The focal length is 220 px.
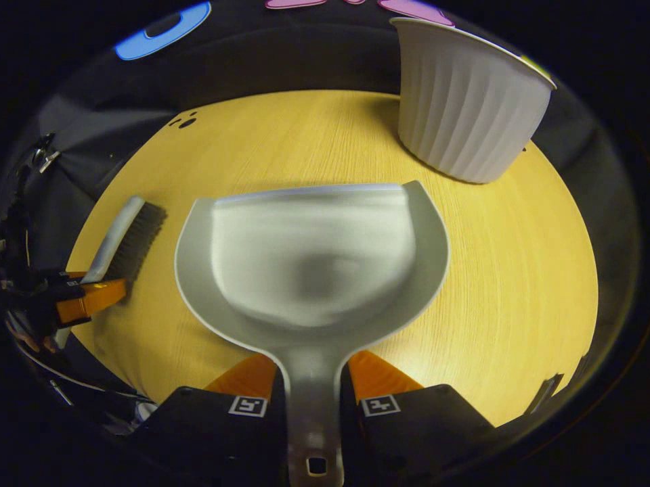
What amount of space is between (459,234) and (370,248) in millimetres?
115

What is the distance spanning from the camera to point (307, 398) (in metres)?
0.082

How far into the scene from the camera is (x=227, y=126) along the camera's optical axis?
0.334 meters

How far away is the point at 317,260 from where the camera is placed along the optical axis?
17.9cm

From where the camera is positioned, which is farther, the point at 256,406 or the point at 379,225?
the point at 379,225

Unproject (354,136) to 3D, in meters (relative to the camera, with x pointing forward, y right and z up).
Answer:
(0.287, 0.046, 0.181)

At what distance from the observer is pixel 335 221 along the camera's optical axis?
0.614 ft

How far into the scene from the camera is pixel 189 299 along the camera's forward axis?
12.2 cm

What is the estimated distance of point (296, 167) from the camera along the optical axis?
260 mm

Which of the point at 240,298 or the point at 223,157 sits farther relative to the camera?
the point at 223,157

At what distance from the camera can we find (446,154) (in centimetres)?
21.0

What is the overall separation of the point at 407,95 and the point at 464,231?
19.5 cm

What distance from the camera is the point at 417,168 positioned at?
0.252 m

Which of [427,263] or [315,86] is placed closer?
[427,263]

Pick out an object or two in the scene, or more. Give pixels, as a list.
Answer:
- desk (521, 270)

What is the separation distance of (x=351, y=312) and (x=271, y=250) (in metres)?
0.089

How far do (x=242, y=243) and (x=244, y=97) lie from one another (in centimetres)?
52.1

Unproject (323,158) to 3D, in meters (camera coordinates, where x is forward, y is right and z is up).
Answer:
(0.266, -0.001, 0.127)
